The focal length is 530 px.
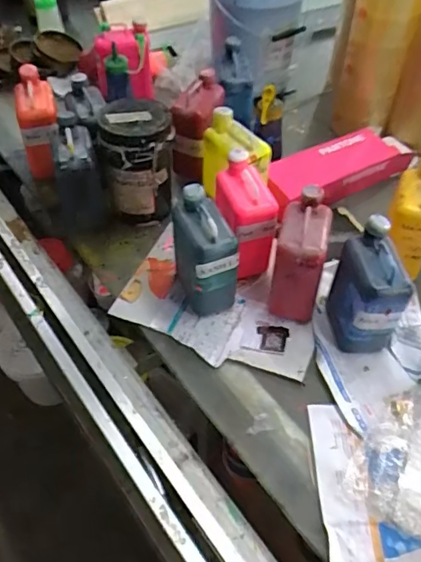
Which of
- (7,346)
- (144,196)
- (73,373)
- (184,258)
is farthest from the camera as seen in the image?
(7,346)

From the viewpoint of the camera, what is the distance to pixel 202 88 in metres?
0.88

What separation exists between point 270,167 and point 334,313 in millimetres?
281

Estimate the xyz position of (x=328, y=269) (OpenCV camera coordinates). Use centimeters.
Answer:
(17.5, -1.6, 78.7)

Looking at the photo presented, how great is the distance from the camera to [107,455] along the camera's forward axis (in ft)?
2.08

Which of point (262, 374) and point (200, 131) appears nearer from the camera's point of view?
point (262, 374)

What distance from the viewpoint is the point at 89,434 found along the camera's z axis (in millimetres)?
660

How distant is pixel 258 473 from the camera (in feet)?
2.03

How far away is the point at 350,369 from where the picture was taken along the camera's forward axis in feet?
2.35

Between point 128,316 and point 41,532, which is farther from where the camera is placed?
point 41,532

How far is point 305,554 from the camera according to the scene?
105.4 centimetres

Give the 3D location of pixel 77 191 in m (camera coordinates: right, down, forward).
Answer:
(-0.209, -0.139, 0.829)

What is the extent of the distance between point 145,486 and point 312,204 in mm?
406

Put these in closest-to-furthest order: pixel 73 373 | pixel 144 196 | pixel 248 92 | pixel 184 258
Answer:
pixel 73 373 → pixel 184 258 → pixel 144 196 → pixel 248 92

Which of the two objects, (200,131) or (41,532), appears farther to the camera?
(41,532)

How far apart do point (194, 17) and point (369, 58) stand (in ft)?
1.14

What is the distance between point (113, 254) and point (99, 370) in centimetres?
22.1

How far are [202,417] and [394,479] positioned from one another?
0.64 meters

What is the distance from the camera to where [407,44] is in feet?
3.11

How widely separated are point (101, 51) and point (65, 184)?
307 millimetres

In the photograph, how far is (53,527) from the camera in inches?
55.30

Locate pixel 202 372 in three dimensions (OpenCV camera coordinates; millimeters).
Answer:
(-11, 126, 717)

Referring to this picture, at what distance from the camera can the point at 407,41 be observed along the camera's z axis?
945 millimetres
